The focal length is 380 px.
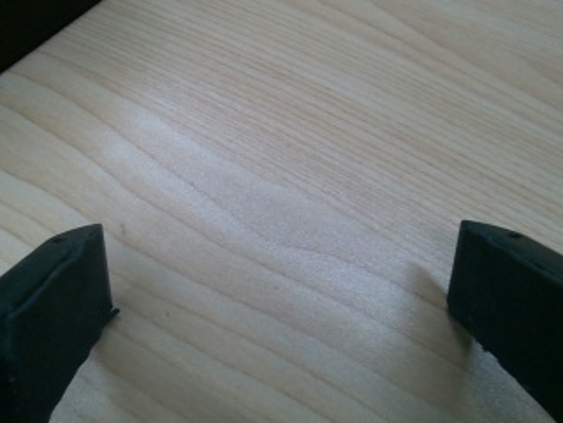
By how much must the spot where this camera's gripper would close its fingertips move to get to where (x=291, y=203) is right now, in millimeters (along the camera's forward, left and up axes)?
(0, -5, 11)

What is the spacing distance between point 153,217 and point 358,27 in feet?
0.361

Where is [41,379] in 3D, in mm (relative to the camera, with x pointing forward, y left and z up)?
(57, 38, -27)

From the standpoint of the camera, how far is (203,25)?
0.148 metres

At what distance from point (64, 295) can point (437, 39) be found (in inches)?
6.12

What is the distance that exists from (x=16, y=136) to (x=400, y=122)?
12.6cm

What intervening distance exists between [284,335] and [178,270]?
0.106 feet

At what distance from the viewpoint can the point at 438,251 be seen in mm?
110

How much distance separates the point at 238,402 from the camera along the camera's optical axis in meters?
0.087

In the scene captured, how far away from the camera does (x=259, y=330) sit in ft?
0.312

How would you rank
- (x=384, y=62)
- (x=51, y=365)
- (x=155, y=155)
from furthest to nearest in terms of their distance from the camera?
(x=384, y=62), (x=155, y=155), (x=51, y=365)

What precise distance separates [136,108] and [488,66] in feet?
0.421

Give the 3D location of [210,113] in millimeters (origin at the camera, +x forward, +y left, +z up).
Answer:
(127, 24, 33)

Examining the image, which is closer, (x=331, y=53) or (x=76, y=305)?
(x=76, y=305)

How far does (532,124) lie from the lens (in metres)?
0.136

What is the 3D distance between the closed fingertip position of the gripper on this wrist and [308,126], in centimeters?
4.1

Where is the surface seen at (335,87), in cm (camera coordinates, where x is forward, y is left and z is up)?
(13.7, -1.9, 4.4)

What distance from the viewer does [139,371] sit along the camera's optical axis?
0.088 metres

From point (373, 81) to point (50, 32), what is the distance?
0.122 metres

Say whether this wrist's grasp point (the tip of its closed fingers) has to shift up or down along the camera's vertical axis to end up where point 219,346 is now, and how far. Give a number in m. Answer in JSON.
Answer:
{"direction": "down", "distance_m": 0.024}

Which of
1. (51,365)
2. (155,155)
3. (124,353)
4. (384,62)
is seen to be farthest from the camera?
(384,62)

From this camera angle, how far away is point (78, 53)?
0.135m

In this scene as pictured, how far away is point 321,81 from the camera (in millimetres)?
138

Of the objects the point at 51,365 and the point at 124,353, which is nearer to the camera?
the point at 51,365

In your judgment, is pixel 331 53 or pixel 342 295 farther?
pixel 331 53

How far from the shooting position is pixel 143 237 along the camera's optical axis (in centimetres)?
10.4

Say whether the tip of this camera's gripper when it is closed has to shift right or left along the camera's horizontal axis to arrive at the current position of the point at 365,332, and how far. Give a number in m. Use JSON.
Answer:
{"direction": "right", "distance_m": 0.023}
